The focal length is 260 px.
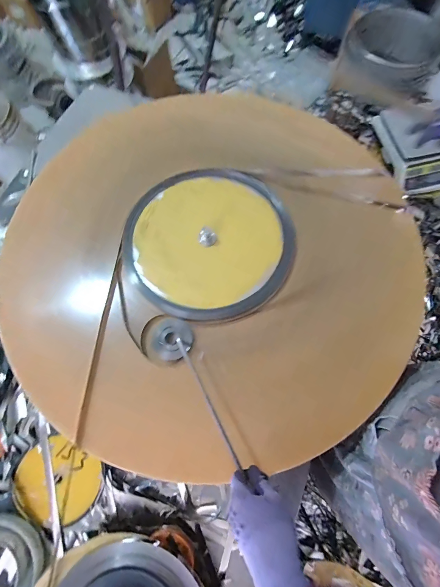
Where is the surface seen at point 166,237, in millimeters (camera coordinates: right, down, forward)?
(-106, -112, 535)

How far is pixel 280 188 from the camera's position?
57.6cm

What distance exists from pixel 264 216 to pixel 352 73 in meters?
1.04

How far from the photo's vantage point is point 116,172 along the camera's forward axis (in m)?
0.65

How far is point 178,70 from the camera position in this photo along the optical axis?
197.2 cm

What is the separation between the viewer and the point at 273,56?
1.90 metres

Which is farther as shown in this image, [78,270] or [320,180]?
[78,270]

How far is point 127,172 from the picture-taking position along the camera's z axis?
2.145 ft

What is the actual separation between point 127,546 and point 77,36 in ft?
4.94

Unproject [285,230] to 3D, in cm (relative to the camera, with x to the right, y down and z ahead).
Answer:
(12.8, -12.2, 52.0)

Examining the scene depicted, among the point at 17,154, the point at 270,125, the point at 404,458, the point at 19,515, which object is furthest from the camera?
the point at 17,154

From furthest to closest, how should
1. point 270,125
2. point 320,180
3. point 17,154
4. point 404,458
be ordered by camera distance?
point 17,154, point 270,125, point 320,180, point 404,458

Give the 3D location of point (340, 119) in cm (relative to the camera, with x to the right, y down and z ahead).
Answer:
(75.9, -108.5, 168.4)

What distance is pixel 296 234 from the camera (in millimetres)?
521

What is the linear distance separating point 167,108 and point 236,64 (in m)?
1.73

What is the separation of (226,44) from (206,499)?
258.9 cm

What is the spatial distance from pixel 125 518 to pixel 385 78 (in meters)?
1.57

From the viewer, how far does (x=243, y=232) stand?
532 millimetres

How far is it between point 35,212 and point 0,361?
337 mm

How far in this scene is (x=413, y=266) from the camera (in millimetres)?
574

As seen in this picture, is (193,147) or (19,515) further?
(193,147)

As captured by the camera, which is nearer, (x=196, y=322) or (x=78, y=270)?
(x=196, y=322)

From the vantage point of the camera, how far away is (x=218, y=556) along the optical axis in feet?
1.36
